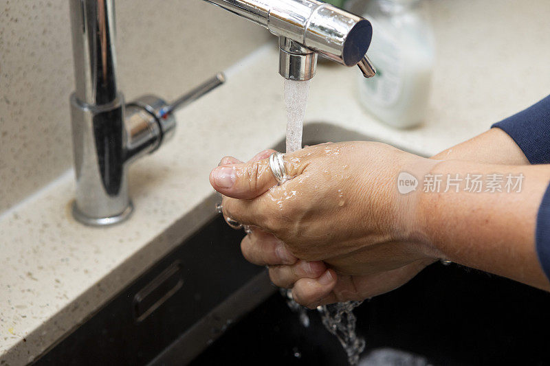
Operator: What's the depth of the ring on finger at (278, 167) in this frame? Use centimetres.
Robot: 55.7 cm
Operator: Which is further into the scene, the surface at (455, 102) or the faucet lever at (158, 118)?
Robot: the surface at (455, 102)
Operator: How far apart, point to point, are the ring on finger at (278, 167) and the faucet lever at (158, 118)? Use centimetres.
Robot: 14.2 cm
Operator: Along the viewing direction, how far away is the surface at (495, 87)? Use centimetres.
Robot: 83.6 cm
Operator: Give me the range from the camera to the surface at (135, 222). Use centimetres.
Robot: 66.6 cm
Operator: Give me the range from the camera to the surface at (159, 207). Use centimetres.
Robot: 68.1 cm
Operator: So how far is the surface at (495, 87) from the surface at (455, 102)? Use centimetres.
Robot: 5.2 cm
